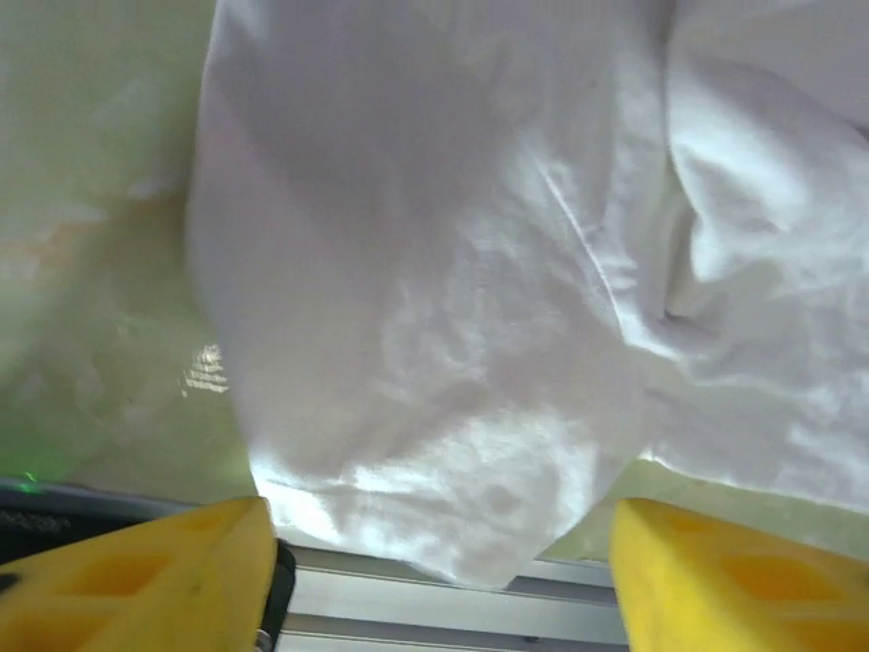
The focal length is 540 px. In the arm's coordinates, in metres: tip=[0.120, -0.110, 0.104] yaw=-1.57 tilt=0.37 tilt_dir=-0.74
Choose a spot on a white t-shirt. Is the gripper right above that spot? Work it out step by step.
White t-shirt: at (435, 299)
Where the gripper would land: (373, 351)
Gap right in the picture ≈ 0.021 m
Gap up in the picture ≈ 0.018 m
Picture right, in the arm's axes = (cos(yaw), sin(yaw)) = (cos(-1.57), sin(-1.57)) = (0.001, -1.000)
Picture up, in the arm's axes = (-sin(yaw), cos(yaw)) = (1.000, 0.001)
Move = gap right · picture right + gap up · picture up = 0.021 · (0.001, -1.000) + 0.018 · (1.000, 0.001) = (0.018, -0.021) m
New position = tip + move = (0.120, -0.110) + (0.018, -0.021) = (0.138, -0.131) m
Length of the move = √(0.018² + (-0.021)²) = 0.028 m
Lined up (within 0.02 m)? 0.028 ≥ 0.02, so no
